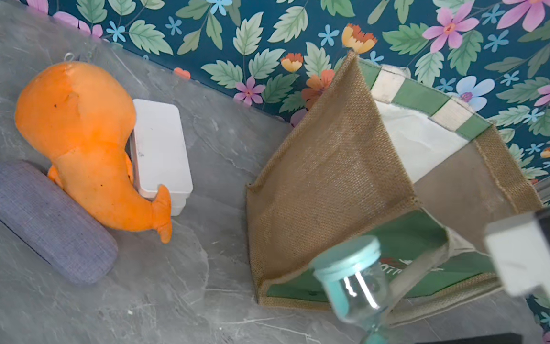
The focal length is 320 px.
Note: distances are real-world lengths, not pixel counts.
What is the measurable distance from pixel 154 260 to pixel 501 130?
74.7cm

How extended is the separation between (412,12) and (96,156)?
514 mm

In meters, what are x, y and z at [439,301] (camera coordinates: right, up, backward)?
(0.186, -0.141, -0.379)

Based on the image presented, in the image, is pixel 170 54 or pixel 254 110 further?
pixel 254 110

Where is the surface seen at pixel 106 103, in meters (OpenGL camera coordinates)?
(-0.190, 0.072, -0.350)

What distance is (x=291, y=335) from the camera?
0.41 metres

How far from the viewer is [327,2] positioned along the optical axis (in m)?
0.54

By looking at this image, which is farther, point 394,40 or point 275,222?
point 394,40

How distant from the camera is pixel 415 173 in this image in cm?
52.9

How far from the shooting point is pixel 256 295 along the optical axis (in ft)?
1.34

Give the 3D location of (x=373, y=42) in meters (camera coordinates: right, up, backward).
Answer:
(0.160, 0.200, -0.595)

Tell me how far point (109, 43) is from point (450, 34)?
56.8 cm

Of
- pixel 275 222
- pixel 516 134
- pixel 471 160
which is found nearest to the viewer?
pixel 275 222

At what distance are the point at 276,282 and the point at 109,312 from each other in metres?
0.19

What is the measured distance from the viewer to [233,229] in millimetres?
450

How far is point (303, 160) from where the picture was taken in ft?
1.22

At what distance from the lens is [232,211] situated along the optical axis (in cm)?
46.7

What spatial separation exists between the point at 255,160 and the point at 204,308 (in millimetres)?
258

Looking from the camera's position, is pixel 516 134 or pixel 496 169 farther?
pixel 516 134

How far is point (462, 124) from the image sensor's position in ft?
1.52

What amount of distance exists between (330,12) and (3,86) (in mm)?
486

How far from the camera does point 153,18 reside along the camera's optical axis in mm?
539

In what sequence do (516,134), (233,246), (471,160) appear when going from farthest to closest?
(516,134)
(471,160)
(233,246)
